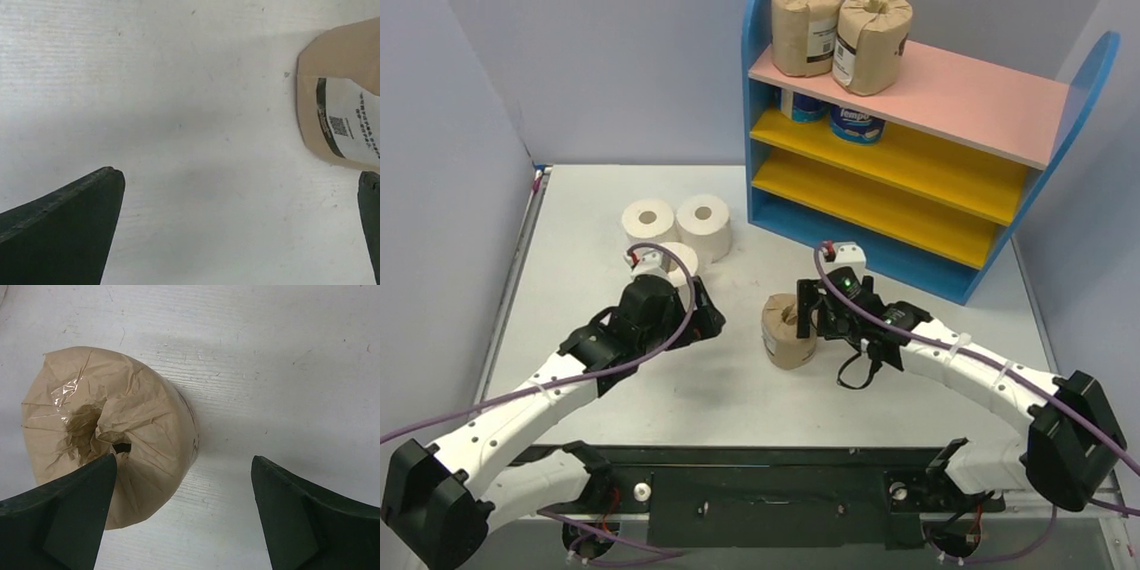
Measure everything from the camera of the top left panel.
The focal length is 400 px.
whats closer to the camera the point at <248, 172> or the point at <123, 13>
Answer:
the point at <123, 13>
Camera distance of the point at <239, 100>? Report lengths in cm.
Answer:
29.5 cm
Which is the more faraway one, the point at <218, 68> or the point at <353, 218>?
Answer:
the point at <353, 218>
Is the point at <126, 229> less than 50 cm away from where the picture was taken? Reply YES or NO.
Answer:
YES
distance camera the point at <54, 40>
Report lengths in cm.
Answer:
25.4 cm
